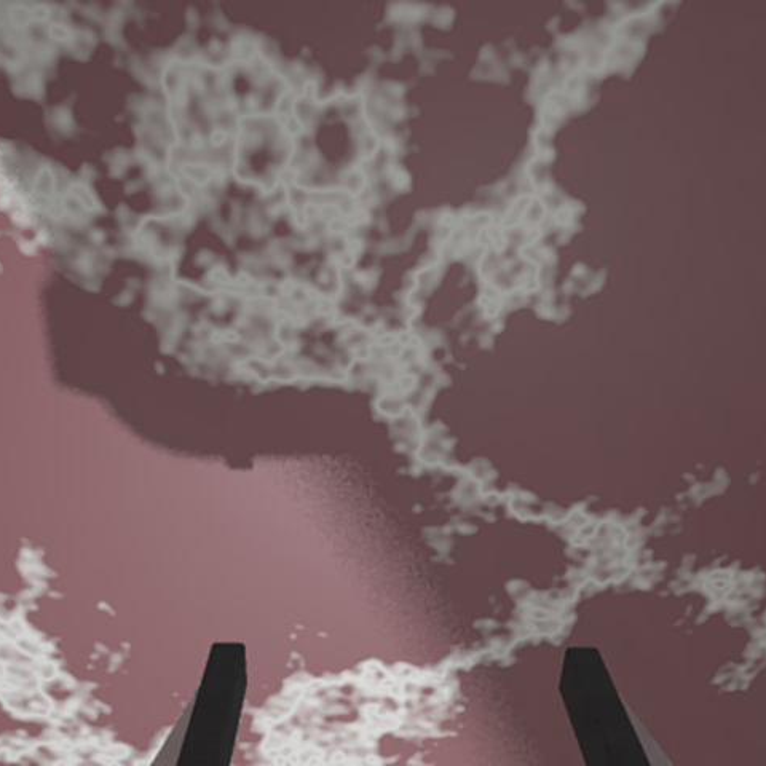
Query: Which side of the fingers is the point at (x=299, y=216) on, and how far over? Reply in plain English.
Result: Close to 2 cm to the left.
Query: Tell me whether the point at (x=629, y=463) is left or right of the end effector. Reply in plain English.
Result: The answer is right.
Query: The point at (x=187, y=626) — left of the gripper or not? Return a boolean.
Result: True
